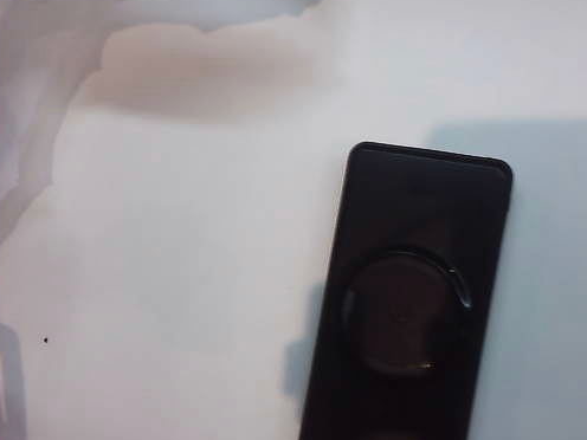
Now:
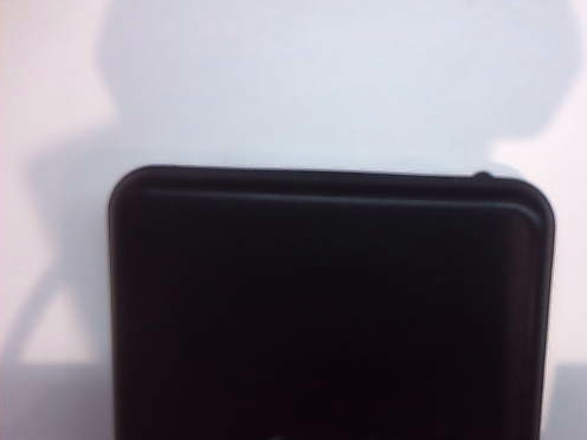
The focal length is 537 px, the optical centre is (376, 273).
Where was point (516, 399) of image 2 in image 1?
[490, 243]
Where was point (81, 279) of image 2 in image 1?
[329, 188]
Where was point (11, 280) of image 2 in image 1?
[303, 186]
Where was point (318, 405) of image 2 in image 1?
[414, 234]
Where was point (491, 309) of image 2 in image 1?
[484, 207]
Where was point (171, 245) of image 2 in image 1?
[372, 170]
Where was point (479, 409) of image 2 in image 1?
[474, 245]
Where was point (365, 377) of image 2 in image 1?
[432, 226]
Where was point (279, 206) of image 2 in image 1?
[412, 160]
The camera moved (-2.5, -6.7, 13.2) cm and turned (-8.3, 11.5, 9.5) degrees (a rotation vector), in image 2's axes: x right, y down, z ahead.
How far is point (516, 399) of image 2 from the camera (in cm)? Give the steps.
Match in image 1: (490, 243)
Lens distortion: small
Without the rotation = (490, 243) rotated by (8.3, -11.5, -9.5) degrees = (369, 156)
Parallax in y = 156 - 399 = -243 px
Pixels from centre = 156 - 273 = -117 px
Depth = (focal length · move down - pixels from centre · move ahead) / parallax = (537 · (-6.7) - (-117) · 13.2) / (-243) = (-3597.9 - (-1544.4)) / (-243) = -2053.5 / (-243) = 8.5 cm
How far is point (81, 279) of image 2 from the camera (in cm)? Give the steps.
Match in image 1: (329, 188)
Lens distortion: small
Without the rotation = (329, 188) rotated by (8.3, -11.5, -9.5) degrees = (192, 120)
Parallax in y = 120 - 279 = -159 px
Pixels from centre = 120 - 273 = -153 px
Depth = (focal length · move down - pixels from centre · move ahead) / parallax = (537 · (-6.7) - (-153) · 13.2) / (-159) = (-3597.9 - (-2019.6)) / (-159) = -1578.3 / (-159) = 9.9 cm
